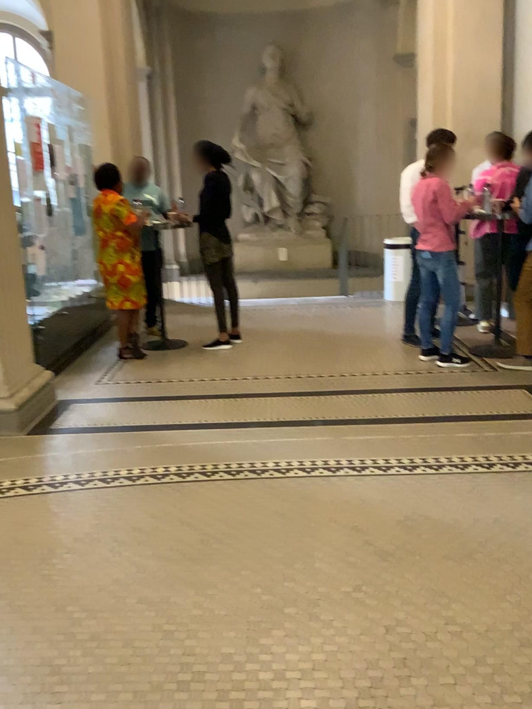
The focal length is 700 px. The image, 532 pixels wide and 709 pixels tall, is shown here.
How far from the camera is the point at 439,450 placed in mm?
3649

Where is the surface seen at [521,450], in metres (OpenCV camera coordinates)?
(1.30, 0.49, 3.57)

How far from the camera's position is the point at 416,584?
248 centimetres

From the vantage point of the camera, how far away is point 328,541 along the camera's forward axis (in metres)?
2.79

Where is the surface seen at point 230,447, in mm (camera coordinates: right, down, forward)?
(-195, 506, 3826)

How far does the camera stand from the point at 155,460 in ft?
12.1

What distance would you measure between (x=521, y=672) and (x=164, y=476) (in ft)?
6.30

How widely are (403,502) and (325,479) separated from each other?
1.39 ft

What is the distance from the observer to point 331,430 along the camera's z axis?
4009 millimetres

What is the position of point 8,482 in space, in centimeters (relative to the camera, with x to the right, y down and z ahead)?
(-127, 63, 345)

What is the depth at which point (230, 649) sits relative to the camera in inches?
85.7

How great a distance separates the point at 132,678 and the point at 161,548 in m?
0.74

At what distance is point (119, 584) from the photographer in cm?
254

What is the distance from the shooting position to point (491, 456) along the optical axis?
352 centimetres

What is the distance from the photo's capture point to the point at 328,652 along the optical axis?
84.4 inches

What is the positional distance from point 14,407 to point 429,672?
3006mm
